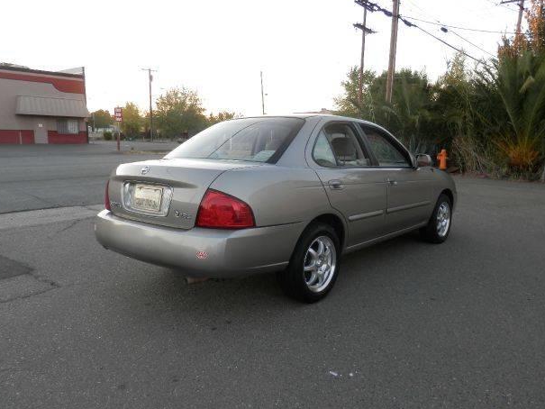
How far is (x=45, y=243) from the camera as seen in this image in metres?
5.46

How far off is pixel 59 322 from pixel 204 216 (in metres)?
1.38

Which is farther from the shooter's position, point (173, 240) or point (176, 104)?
point (176, 104)

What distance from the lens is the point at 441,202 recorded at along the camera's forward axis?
573 cm

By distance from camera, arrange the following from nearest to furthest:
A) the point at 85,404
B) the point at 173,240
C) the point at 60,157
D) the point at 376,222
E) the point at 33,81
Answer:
the point at 85,404 < the point at 173,240 < the point at 376,222 < the point at 60,157 < the point at 33,81

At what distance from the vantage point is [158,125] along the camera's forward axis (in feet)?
241

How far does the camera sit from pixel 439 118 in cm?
1552

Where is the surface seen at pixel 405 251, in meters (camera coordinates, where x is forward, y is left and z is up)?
(5.34, -1.60, -0.57)

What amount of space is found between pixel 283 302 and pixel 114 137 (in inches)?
2831

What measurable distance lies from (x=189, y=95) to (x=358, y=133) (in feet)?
238

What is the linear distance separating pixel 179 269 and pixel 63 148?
3448cm

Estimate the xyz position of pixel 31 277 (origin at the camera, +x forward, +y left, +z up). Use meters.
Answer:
(4.23, 2.28, -0.70)

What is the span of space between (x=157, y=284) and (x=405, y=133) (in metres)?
14.0

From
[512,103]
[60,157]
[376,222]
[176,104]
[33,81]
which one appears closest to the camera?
[376,222]

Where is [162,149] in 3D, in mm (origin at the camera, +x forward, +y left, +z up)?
(37723, 9271, 4673)

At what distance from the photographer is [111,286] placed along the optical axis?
402 cm

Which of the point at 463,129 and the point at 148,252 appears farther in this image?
the point at 463,129

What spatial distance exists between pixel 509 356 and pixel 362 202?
1736 mm

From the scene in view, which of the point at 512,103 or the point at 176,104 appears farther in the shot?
the point at 176,104

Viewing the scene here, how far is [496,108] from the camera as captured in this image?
13.9m

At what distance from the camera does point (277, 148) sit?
364 centimetres

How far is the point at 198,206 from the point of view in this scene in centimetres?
307

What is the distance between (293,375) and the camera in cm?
265
